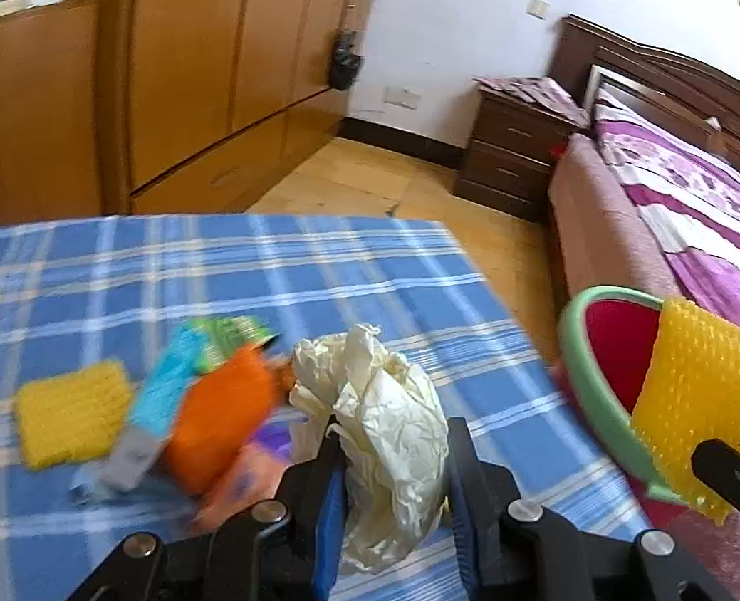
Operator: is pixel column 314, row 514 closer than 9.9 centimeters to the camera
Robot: Yes.
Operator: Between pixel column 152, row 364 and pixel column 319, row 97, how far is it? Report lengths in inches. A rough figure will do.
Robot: ~66 inches
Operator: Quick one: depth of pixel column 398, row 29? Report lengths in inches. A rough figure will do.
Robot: Roughly 73 inches from the viewpoint.
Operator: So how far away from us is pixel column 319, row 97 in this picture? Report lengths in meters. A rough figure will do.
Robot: Roughly 1.68 meters from the viewpoint.
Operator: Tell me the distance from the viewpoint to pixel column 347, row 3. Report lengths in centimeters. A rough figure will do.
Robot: Estimated at 149 centimeters.
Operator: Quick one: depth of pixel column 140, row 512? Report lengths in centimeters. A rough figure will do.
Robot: It's about 19 centimeters away.
